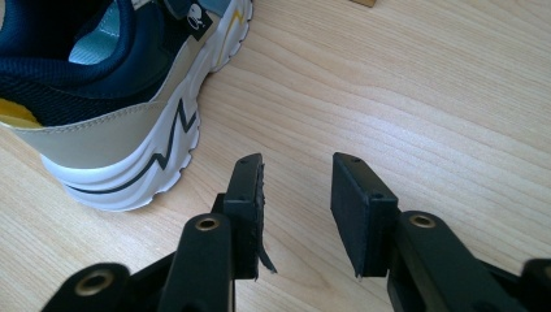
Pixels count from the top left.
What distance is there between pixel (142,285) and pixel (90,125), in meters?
0.091 meters

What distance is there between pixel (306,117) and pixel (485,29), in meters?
0.142 meters

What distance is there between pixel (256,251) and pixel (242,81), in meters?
0.148 meters

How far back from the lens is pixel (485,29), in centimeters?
19.6 centimeters

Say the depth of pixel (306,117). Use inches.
7.5 inches

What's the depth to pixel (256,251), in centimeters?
8.0 centimeters

